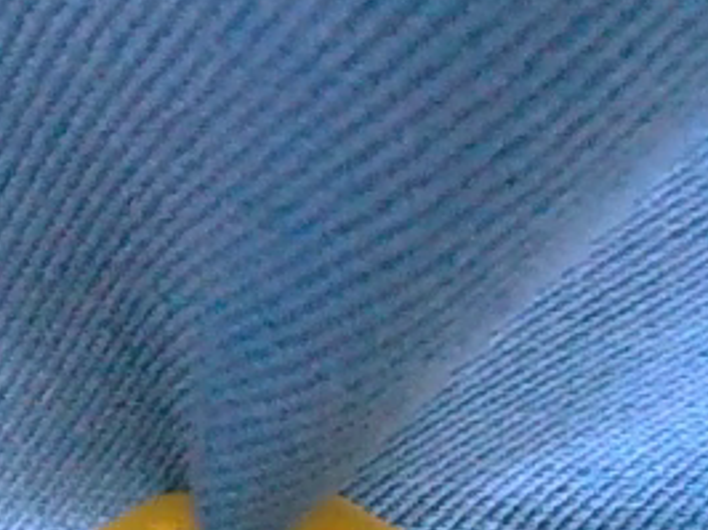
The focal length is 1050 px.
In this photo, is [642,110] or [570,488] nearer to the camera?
[642,110]

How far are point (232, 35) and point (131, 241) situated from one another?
2.0 centimetres

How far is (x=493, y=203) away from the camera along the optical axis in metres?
0.073

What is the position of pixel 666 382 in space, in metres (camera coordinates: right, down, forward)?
(0.028, 0.010, 0.101)

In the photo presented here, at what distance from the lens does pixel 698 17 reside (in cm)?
6.8

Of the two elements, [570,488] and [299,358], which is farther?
[570,488]

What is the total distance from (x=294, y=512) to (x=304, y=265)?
0.99 inches

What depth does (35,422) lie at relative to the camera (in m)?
0.088

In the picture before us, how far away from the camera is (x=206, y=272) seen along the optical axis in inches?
3.08

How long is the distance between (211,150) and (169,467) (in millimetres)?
32

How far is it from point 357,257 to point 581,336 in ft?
0.100

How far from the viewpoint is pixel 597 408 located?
101 mm

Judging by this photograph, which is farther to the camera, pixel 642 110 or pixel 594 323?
pixel 594 323

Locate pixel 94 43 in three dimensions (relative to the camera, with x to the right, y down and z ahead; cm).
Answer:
(-1.8, -1.5, 6.9)

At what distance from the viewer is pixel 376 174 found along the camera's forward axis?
7.0 cm

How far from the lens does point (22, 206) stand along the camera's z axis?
77mm

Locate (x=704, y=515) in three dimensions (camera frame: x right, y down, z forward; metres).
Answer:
(0.034, 0.024, 0.109)

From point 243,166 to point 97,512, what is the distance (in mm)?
40

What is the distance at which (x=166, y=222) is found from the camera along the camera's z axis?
77mm

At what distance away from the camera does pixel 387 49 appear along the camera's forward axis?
65 mm
